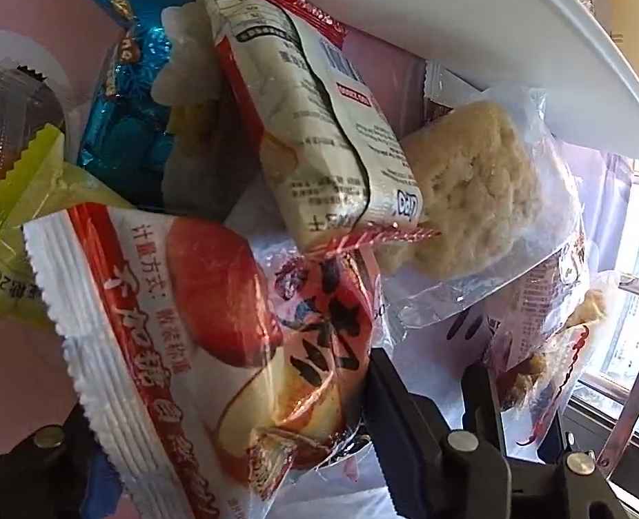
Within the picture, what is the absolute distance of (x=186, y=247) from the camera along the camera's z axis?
0.08m

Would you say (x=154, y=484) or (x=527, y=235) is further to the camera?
(x=527, y=235)

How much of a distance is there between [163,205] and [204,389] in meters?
0.06

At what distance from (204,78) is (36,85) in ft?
0.20

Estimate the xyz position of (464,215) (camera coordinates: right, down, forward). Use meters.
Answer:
(0.057, -0.017, 0.161)

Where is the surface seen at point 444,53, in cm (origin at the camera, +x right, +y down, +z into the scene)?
(5.1, -7.8, 14.6)

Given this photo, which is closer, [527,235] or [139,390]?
[139,390]

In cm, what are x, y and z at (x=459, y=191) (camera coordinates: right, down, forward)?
(5.4, -2.5, 15.6)

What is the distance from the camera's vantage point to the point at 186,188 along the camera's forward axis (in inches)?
4.53

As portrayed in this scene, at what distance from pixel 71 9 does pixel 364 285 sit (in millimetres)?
131

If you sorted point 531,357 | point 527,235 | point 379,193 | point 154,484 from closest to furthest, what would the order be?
point 154,484, point 379,193, point 527,235, point 531,357

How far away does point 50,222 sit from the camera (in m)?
0.07

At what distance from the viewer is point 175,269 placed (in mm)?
82

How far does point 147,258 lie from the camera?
8.0 centimetres

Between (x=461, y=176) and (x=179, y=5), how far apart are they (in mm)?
114

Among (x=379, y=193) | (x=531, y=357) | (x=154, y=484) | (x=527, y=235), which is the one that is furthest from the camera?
(x=531, y=357)

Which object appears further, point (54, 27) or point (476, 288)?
point (476, 288)

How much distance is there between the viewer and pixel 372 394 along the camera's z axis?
0.11 metres

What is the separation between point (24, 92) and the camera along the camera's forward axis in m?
0.10

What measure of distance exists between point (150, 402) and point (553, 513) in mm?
86

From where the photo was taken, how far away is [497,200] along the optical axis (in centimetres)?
16.2

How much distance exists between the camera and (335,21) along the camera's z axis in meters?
0.13

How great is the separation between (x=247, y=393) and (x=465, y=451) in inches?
1.85
